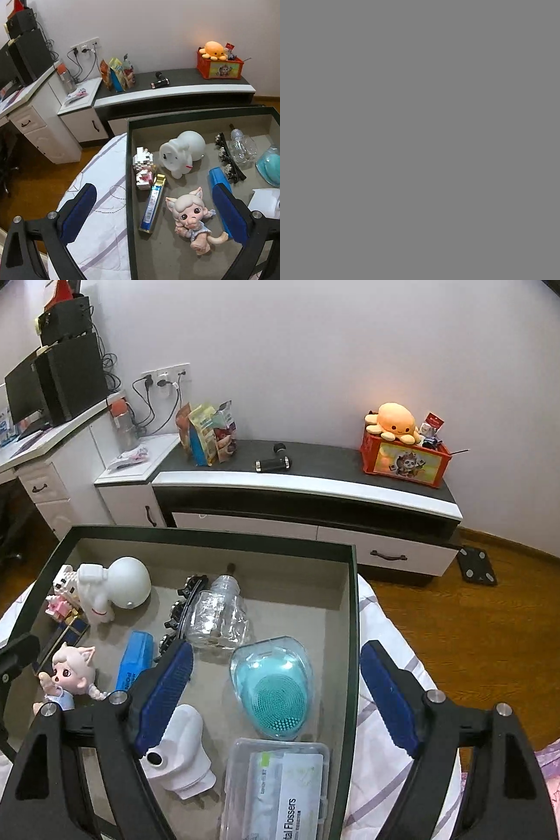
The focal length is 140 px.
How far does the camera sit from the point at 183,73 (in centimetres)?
98.3

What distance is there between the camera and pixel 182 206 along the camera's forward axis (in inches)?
5.50

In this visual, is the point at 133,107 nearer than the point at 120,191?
No

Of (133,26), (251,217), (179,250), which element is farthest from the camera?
(133,26)

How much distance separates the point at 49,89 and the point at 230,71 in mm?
1324

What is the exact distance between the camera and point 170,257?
0.439 ft

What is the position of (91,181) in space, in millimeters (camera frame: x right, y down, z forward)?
(-83, 68, 228)

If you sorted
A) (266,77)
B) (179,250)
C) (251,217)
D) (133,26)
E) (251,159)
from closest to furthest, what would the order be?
(251,217)
(179,250)
(251,159)
(133,26)
(266,77)

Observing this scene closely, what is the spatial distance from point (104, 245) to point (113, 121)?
922 millimetres

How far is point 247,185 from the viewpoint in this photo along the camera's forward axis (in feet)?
0.544

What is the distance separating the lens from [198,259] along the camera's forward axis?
0.124 meters

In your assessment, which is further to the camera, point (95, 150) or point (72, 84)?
point (95, 150)

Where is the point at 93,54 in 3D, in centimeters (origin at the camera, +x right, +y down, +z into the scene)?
(-38.0, -66.7, 94.7)

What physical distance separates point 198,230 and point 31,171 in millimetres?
1706

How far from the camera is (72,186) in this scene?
0.754 feet

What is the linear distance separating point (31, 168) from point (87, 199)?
65.67 inches

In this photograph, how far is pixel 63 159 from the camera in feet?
3.698

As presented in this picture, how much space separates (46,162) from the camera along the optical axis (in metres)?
1.250

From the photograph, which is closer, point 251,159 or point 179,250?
point 179,250

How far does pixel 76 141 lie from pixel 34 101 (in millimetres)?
549

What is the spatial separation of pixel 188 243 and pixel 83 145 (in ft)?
4.060

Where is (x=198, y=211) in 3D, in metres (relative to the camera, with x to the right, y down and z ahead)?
(0.063, 0.079, 0.134)

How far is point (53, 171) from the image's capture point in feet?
3.807
